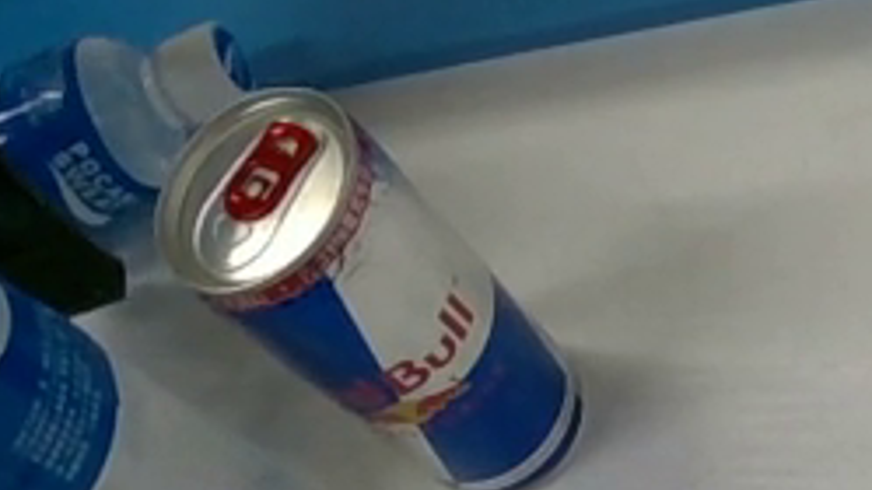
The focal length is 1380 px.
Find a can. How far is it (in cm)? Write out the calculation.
Pixel: (295, 225)
Edges: (313, 384), (440, 221)
Apparent size = sqrt((440 - 313)**2 + (384 - 221)**2) = 207 px
True size ~ 4.8 cm
Distance = focal length * true size / apparent size = 1380 * 4.8 / 207 = 32.0 cm
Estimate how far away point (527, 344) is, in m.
0.362
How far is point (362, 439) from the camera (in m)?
0.427
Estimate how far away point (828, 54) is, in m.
0.409
